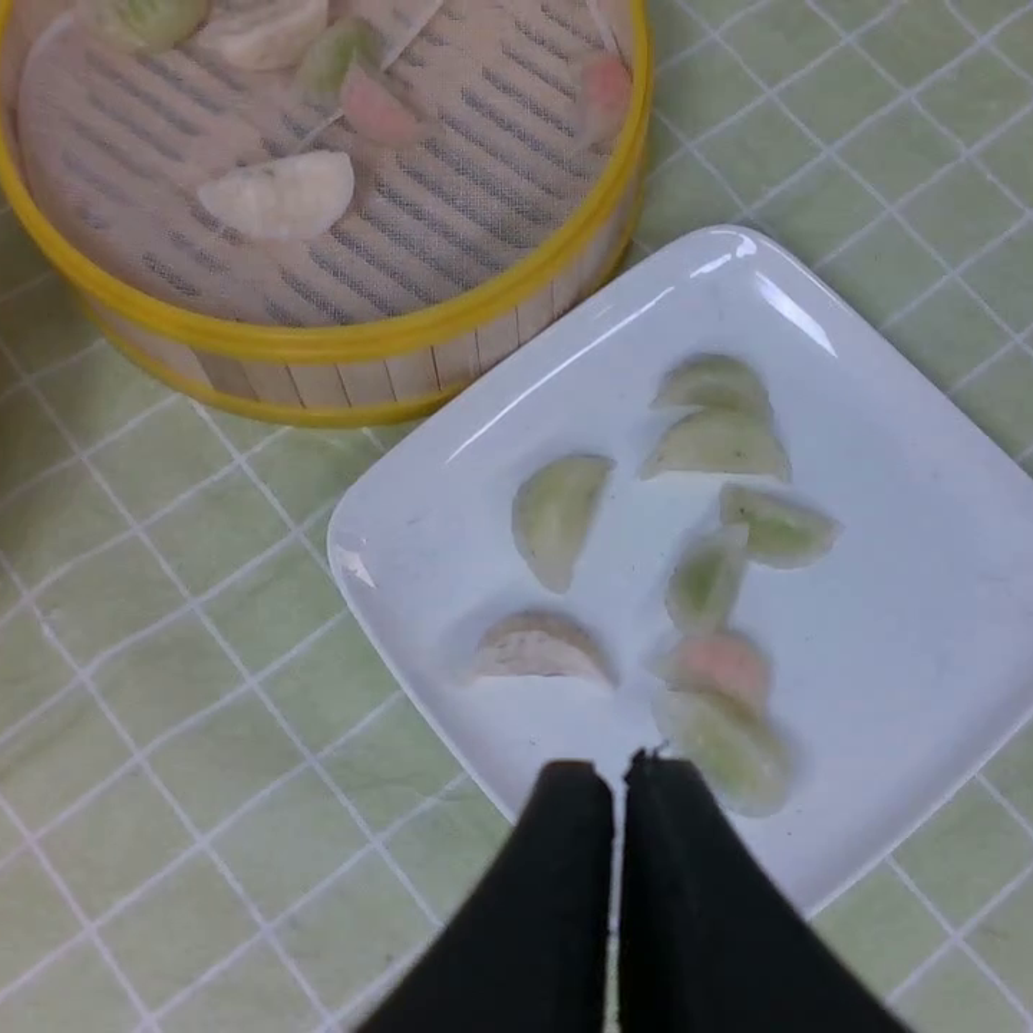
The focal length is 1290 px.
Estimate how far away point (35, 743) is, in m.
0.475
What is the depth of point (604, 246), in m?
0.517
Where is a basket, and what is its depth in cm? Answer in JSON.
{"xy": [296, 342], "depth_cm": 45.6}
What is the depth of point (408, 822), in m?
0.470
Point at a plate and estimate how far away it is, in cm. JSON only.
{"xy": [927, 629], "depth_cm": 49.7}
